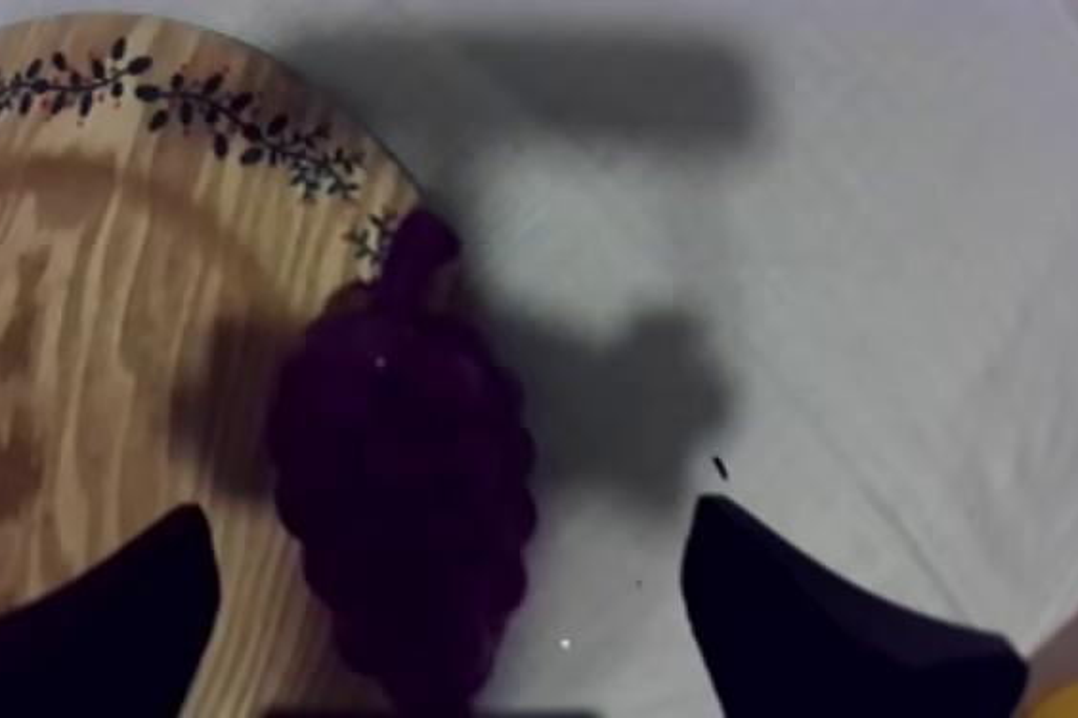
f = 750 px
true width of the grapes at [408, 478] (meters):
0.060
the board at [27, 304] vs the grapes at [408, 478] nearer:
grapes
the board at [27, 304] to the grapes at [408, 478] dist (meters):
0.143
